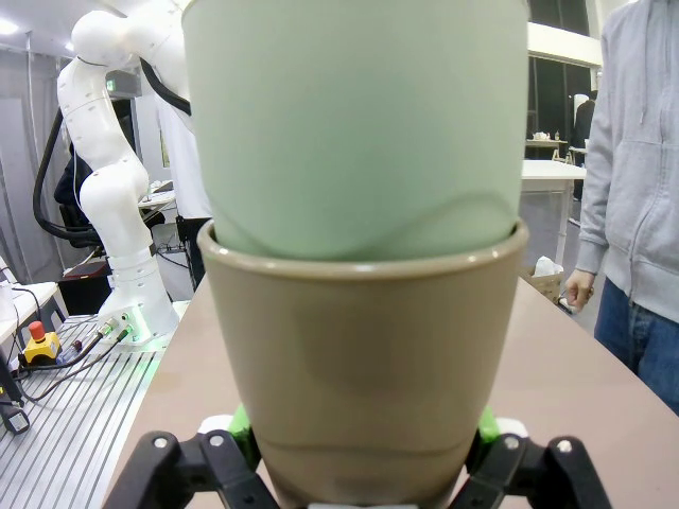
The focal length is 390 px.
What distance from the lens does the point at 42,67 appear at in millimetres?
2697

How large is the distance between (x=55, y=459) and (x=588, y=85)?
21.723 ft

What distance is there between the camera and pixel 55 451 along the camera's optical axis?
525mm

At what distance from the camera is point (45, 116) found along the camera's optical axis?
2847 mm

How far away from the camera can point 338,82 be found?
0.06 m

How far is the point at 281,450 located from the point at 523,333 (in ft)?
1.33

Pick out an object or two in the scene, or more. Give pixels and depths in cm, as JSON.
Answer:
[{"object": "slotted aluminium plate", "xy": [74, 435], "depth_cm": 57.6}, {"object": "red emergency-stop button", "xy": [41, 341], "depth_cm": 76.0}]

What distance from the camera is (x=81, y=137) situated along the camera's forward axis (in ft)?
2.12

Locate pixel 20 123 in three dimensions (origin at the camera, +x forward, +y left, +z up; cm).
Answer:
(249.4, 277.1, 128.1)

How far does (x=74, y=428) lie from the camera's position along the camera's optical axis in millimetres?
589

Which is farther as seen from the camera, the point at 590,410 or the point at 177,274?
the point at 177,274

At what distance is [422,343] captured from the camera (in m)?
0.07

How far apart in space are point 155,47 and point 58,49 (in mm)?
3714

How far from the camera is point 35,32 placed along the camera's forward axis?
2366 millimetres

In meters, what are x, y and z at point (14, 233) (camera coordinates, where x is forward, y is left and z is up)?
(2.485, 2.661, 0.275)

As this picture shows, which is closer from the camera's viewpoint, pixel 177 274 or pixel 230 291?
pixel 230 291

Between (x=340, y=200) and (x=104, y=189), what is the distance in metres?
0.77

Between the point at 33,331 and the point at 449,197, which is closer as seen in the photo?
the point at 449,197
